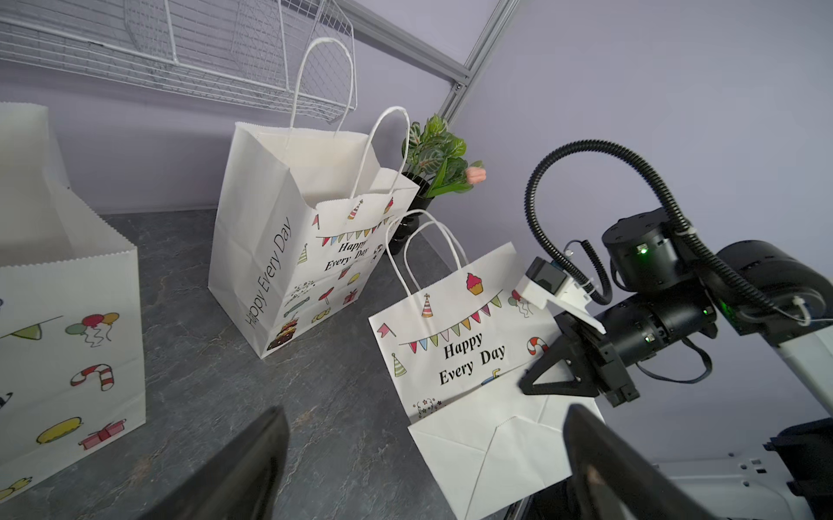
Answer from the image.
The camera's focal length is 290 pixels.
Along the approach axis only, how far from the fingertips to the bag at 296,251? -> roughly 9.1 inches
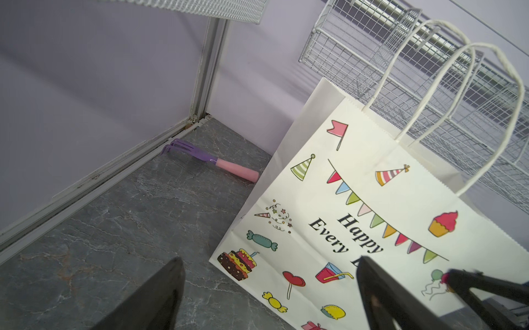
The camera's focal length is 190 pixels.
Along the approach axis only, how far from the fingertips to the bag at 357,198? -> roughly 3.0 inches
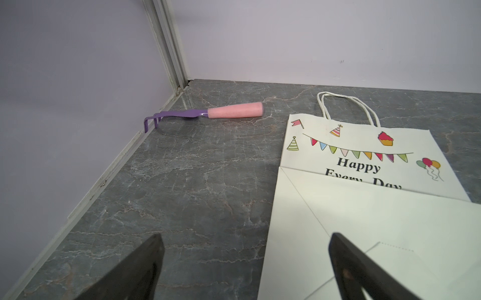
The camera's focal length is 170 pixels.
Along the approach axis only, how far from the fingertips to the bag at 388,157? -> roughly 5.6 inches
